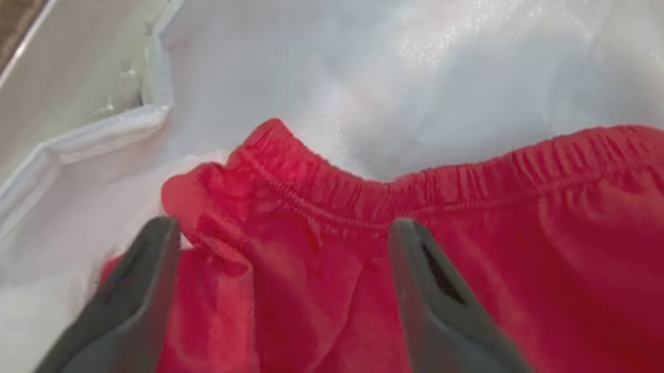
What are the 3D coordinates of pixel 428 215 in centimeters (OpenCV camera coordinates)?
(3.0, 0.9, 16.6)

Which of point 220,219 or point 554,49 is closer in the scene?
point 220,219

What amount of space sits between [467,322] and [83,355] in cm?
6.0

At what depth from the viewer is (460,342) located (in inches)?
3.22

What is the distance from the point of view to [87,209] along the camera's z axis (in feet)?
0.502

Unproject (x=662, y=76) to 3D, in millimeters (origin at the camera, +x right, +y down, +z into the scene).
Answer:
(123, -41, 212)

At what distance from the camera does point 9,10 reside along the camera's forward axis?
4.81 inches

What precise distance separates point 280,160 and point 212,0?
62mm

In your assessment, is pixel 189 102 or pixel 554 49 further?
pixel 554 49

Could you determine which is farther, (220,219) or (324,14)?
(324,14)

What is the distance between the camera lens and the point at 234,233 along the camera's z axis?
16.0cm

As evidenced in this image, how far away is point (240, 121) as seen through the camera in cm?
20.4

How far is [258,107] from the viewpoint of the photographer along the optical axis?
8.16 inches

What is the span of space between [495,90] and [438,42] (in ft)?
0.098

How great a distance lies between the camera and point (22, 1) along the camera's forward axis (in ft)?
0.408

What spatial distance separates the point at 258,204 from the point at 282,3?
0.282 feet

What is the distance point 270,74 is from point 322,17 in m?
0.033

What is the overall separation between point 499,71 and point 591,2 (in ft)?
0.143

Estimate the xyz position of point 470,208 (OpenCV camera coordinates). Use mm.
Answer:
(42, 7, 164)

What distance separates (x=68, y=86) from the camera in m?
0.147

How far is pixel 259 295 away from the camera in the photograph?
0.508 ft
